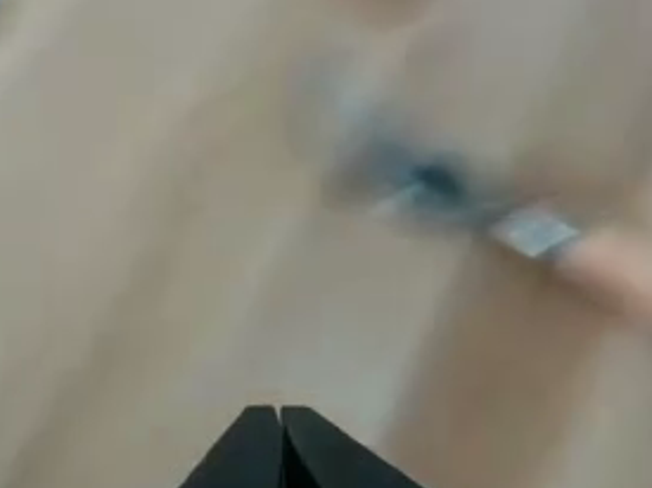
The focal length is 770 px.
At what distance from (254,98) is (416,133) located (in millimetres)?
49

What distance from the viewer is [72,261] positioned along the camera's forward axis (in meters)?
0.189

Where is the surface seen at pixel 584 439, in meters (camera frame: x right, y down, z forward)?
(0.065, 0.050, 0.204)

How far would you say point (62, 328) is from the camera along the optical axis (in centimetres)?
18.0

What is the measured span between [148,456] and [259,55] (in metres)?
0.124

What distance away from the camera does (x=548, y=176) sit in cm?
24.1

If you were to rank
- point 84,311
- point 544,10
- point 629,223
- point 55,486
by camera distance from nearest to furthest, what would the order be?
point 55,486 → point 84,311 → point 629,223 → point 544,10

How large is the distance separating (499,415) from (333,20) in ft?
0.425

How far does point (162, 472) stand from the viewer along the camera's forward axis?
0.171 m

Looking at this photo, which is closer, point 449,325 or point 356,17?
point 449,325

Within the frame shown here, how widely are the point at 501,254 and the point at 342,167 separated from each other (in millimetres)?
50

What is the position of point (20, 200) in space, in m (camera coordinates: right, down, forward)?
(-0.080, -0.012, 0.192)

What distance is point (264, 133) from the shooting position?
0.727ft

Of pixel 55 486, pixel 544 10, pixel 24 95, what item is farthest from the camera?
pixel 544 10

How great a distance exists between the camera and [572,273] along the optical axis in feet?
0.745

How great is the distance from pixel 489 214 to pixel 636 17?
10.4 cm

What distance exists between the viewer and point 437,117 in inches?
9.48

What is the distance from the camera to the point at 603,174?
24.7 cm

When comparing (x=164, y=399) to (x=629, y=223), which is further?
(x=629, y=223)

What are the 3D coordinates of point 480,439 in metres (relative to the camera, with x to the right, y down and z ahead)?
(0.038, 0.049, 0.196)

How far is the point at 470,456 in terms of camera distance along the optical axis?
7.63 inches

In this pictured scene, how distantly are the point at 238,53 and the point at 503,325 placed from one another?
4.31 inches
